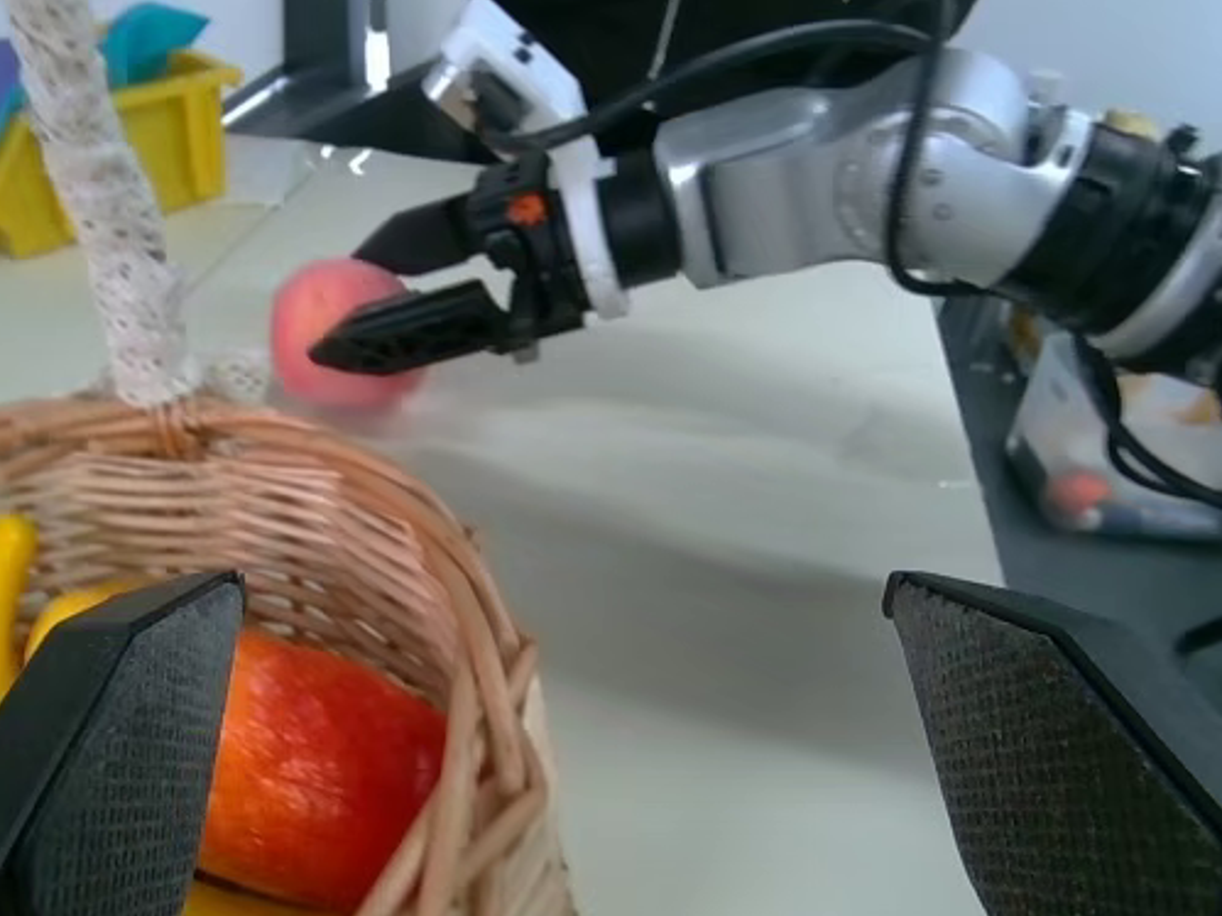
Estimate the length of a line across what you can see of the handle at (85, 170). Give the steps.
Physical span ≈ 1.7 cm
Edges: (52, 182), (132, 156)
Apparent span = √((132 − 52)² + (182 − 156)²) = 84 px
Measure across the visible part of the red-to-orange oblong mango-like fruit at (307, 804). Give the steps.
Physical span ≈ 5.2 cm
Edges: (279, 898), (352, 661)
Apparent span = √((352 − 279)² + (898 − 661)²) = 248 px
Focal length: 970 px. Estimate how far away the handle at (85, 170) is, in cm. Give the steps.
Distance = focal length × physical span ÷ apparent span = 970 × 1.7 ÷ 84 = 19.6 cm
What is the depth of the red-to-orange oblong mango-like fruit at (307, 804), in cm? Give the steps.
Distance = focal length × physical span ÷ apparent span = 970 × 5.2 ÷ 248 = 20.3 cm
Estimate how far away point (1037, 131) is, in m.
0.300
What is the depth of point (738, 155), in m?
0.315
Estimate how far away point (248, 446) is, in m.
0.238
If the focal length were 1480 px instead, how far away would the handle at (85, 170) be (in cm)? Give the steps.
Distance = focal length × physical span ÷ apparent span = 1480 × 1.7 ÷ 84 = 30.0 cm
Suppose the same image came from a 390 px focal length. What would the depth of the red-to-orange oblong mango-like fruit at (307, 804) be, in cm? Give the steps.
Distance = focal length × physical span ÷ apparent span = 390 × 5.2 ÷ 248 = 8.2 cm
